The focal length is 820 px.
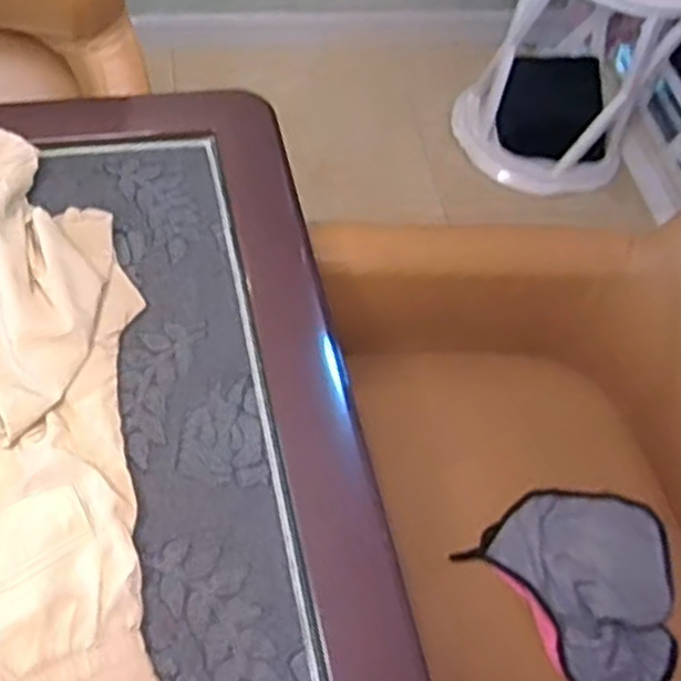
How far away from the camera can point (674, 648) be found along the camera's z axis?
1.043 metres

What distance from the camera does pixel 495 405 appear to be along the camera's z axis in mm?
1174

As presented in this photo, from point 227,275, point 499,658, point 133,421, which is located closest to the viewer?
point 133,421

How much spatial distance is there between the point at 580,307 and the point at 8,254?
2.403ft

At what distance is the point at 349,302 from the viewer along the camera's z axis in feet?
3.922

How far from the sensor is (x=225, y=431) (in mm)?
760

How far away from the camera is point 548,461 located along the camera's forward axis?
1.158 metres

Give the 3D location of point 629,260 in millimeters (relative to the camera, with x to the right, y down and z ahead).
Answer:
(338, -103, 1072)

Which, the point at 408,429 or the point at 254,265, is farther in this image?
the point at 408,429

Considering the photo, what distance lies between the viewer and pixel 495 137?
77.30 inches

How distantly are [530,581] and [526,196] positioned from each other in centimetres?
114.2

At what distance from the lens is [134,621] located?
641 mm

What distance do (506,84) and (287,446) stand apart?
138.0cm

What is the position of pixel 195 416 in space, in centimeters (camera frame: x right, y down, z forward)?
(-13.7, 6.9, 76.0)

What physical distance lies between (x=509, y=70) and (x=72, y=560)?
157.2 centimetres

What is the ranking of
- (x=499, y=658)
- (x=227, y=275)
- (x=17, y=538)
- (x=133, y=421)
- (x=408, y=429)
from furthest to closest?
(x=408, y=429), (x=499, y=658), (x=227, y=275), (x=133, y=421), (x=17, y=538)

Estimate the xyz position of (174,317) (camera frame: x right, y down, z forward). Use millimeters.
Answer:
(-167, -24, 803)

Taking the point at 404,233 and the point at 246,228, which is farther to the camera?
the point at 404,233

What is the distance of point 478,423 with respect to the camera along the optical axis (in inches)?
45.99

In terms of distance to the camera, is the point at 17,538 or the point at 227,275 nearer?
the point at 17,538

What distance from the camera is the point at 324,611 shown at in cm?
69.8

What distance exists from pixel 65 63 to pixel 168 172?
0.359 m

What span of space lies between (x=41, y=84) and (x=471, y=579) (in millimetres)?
866
